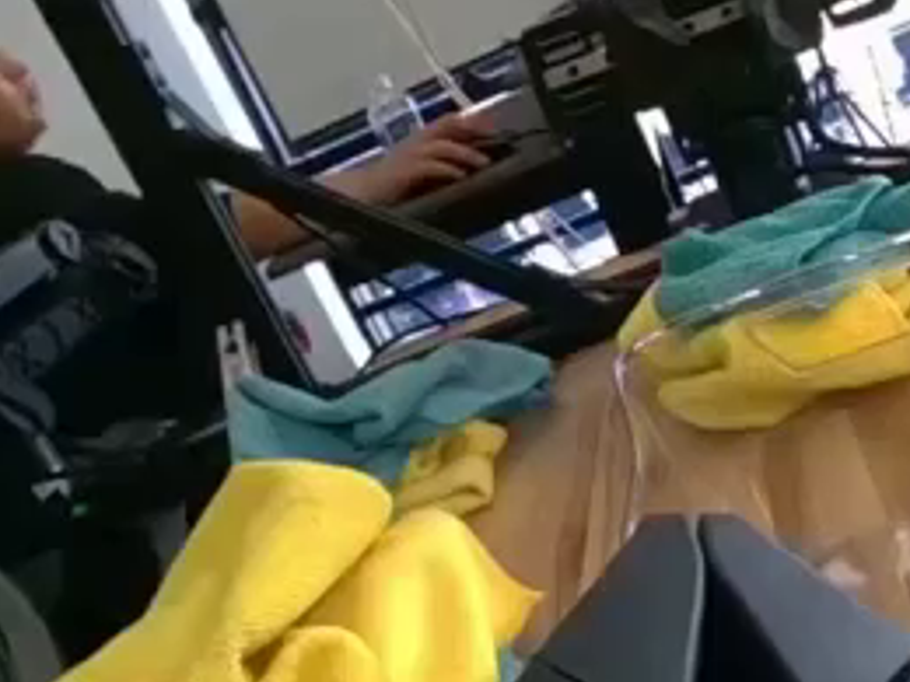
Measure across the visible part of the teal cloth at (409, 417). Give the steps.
Physical size ≈ 19.3 cm
Edges: (231, 448), (548, 394)
Size in pixels = √((548 − 231)² + (448 − 394)²) = 322 px
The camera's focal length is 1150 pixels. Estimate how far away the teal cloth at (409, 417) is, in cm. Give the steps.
Distance from the camera = focal length × physical size ÷ size in pixels = 1150 × 19.3 ÷ 322 = 68.9 cm
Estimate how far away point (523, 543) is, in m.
0.562
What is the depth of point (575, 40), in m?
0.553
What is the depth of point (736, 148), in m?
0.702
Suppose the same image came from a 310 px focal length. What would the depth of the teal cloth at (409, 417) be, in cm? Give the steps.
Distance from the camera = focal length × physical size ÷ size in pixels = 310 × 19.3 ÷ 322 = 18.6 cm
